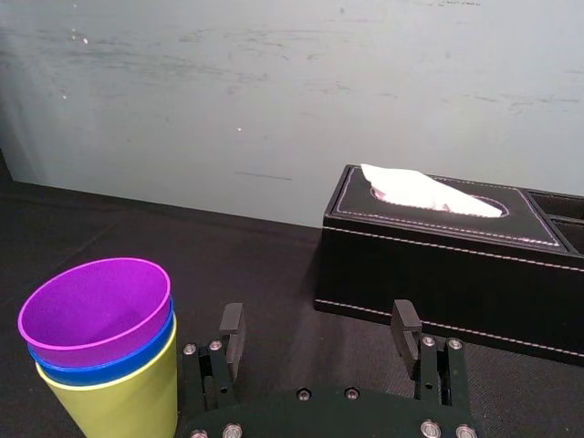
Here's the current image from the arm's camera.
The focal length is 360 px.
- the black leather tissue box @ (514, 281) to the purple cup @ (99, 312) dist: 10.7 inches
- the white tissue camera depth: 11.9 inches
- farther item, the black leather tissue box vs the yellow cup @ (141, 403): the black leather tissue box
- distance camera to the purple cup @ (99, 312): 7.7 inches
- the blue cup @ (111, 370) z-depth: 5.9 inches
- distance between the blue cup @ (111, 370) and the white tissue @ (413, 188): 9.9 inches
